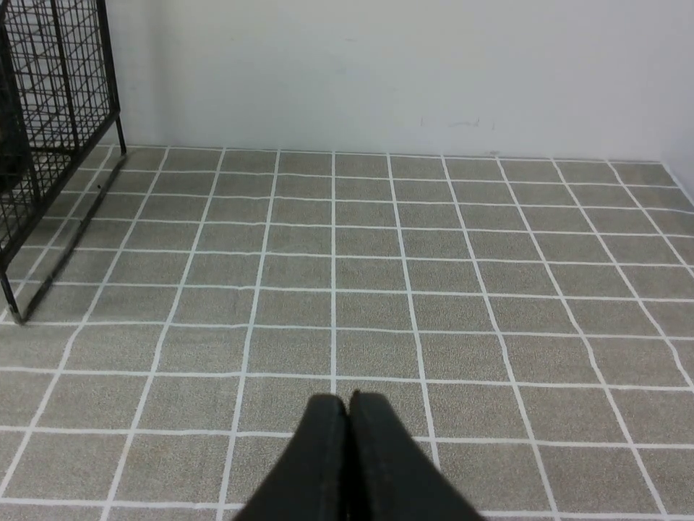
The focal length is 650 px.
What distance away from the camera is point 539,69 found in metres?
0.55

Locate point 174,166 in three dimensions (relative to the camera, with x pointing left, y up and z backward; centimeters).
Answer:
(14.5, 7.9, -54.8)

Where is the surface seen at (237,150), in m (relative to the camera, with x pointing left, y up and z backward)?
(0.097, 0.097, -0.579)

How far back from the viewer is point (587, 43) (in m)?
0.54

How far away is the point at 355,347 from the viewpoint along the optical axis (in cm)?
36.9

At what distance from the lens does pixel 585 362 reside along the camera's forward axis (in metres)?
0.37

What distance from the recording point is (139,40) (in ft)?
1.72

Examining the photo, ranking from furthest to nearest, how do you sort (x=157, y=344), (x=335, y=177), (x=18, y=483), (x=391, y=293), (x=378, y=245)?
(x=335, y=177), (x=378, y=245), (x=391, y=293), (x=157, y=344), (x=18, y=483)

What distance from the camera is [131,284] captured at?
1.339ft

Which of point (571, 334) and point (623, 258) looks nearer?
point (571, 334)

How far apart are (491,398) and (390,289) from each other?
0.10 metres

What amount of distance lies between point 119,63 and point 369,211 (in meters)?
0.24

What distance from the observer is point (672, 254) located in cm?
47.3

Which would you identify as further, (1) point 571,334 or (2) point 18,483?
(1) point 571,334

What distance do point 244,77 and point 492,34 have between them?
7.99 inches

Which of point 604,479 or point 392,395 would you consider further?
point 392,395

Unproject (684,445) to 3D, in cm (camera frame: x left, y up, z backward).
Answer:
(-16.5, -9.0, -32.5)

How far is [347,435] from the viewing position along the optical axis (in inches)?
3.82

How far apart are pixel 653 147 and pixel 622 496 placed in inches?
15.25

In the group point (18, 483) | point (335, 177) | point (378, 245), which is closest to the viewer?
point (18, 483)

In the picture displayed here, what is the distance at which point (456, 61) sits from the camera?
1.780 feet

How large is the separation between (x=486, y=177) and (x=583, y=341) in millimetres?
208

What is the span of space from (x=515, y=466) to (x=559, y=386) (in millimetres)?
66
